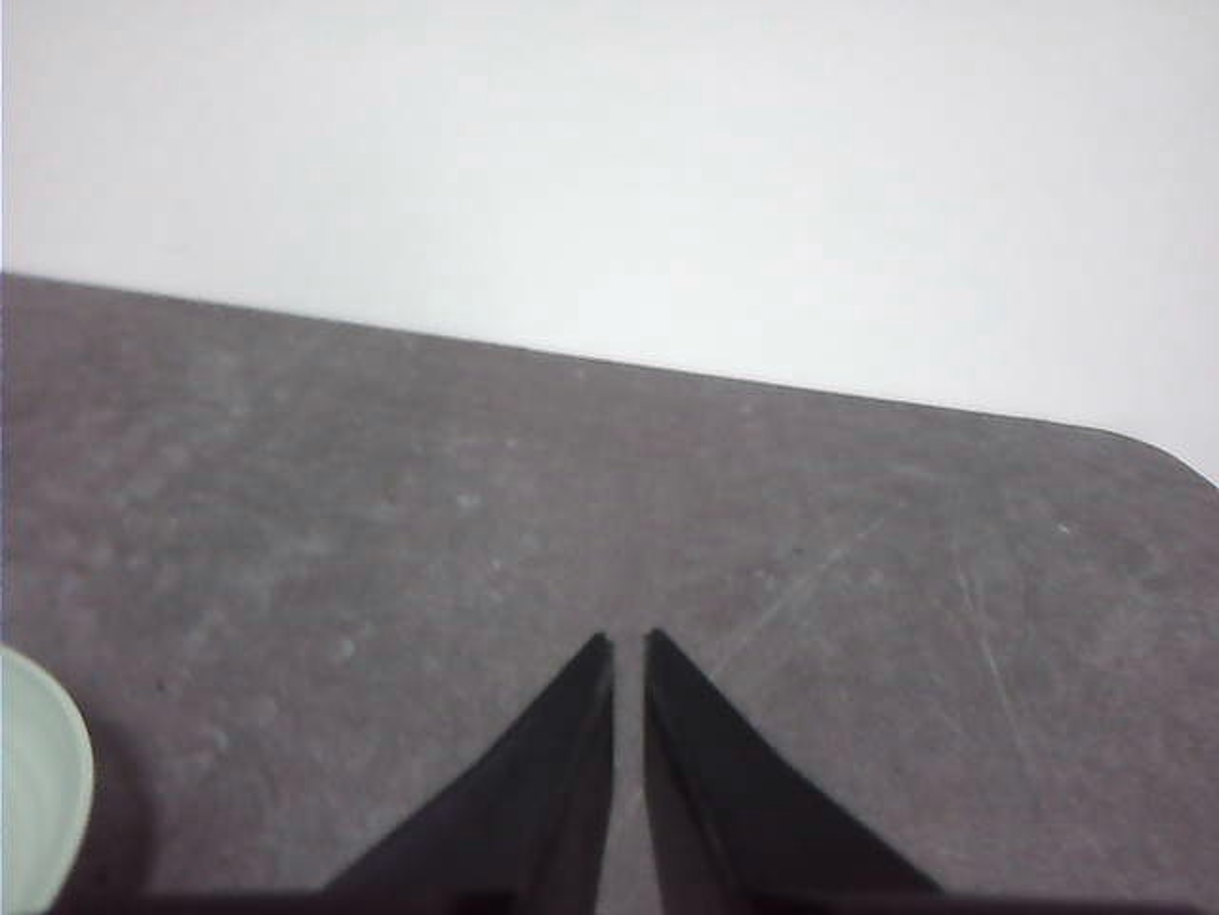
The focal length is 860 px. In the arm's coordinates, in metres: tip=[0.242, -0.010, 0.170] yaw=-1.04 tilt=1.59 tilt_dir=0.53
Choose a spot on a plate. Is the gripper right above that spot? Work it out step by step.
Plate: at (44, 757)
Spot straight below the gripper: below the picture
Offset right in the picture ≈ -0.165 m
Offset up in the picture ≈ 0.107 m
Picture right, in the arm's axes = (cos(yaw), sin(yaw)) = (cos(-1.04), sin(-1.04)) = (0.506, -0.862)
Picture up, in the arm's axes = (-sin(yaw), cos(yaw)) = (0.862, 0.506)
Move = offset right × picture right + offset up × picture up = -0.165 × (0.506, -0.862) + 0.107 × (0.862, 0.506) = (0.009, 0.196) m
Target = tip + move = (0.242, -0.010) + (0.009, 0.196) = (0.251, 0.186) m
Length of the move = √(0.009² + 0.196²) = 0.196 m
Lined up (within 0.02 m)? 0.196 ≥ 0.02, so no
